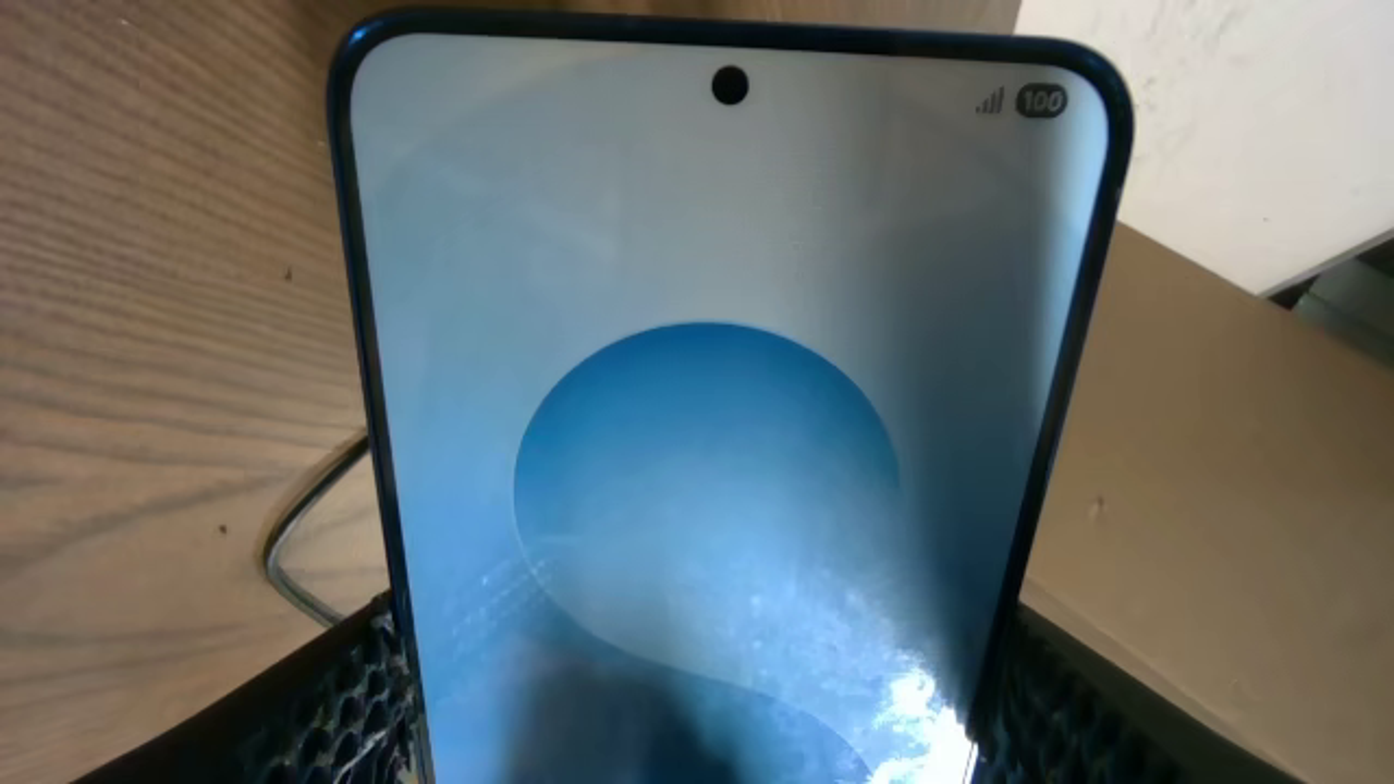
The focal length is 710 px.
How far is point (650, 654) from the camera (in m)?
0.09
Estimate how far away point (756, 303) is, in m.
0.07
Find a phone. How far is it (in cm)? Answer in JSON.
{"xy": [728, 238], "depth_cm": 7.1}
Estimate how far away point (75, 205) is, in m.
0.15
